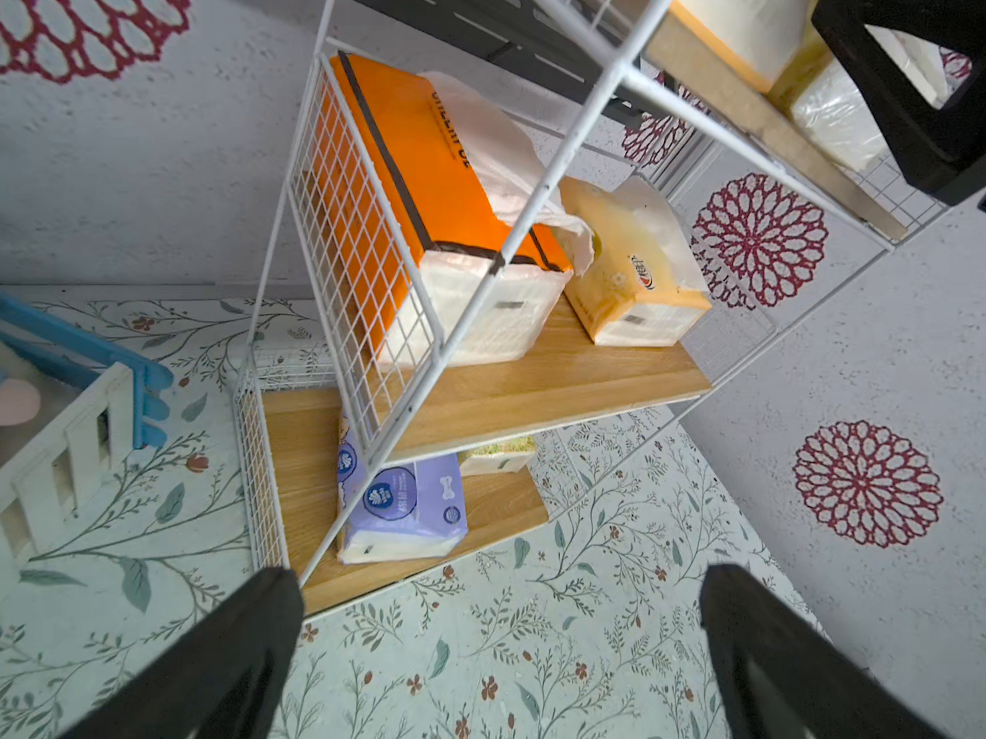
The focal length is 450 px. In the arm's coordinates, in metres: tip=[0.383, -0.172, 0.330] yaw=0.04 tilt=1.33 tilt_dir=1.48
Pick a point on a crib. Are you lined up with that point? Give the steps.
Crib: at (106, 427)
Where the gripper would land if lowered vertically: below the image
Gap right in the image ≈ -0.168 m
Gap up in the image ≈ 0.150 m
Image right, in the arm's axes = (cos(yaw), sin(yaw)) = (cos(0.04), sin(0.04)) = (0.999, 0.040)
Image up, in the arm's axes = (-sin(yaw), cos(yaw)) = (-0.040, 0.999)
Move = gap right × image right + gap up × image up = -0.168 × (0.999, 0.040) + 0.150 × (-0.040, 0.999) = (-0.174, 0.143) m
Goal = tip + move = (0.383, -0.172) + (-0.174, 0.143) = (0.209, -0.029) m
Length of the move = √((-0.174)² + 0.143²) = 0.225 m
Lined up (within 0.02 m)? 0.225 ≥ 0.02, so no
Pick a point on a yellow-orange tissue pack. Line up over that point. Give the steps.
Yellow-orange tissue pack: at (639, 299)
Where the gripper would land if lowered vertically: below the image
Gap right in the image ≈ 0.113 m
Gap up in the image ≈ 0.199 m
Image right, in the arm's axes = (cos(yaw), sin(yaw)) = (cos(0.04), sin(0.04)) = (0.999, 0.040)
Image up, in the arm's axes = (-sin(yaw), cos(yaw)) = (-0.040, 0.999)
Move = gap right × image right + gap up × image up = 0.113 × (0.999, 0.040) + 0.199 × (-0.040, 0.999) = (0.105, 0.203) m
Goal = tip + move = (0.383, -0.172) + (0.105, 0.203) = (0.488, 0.031) m
Length of the move = √(0.105² + 0.203²) = 0.229 m
Lined up already (within 0.02 m)? 0.229 ≥ 0.02, so no
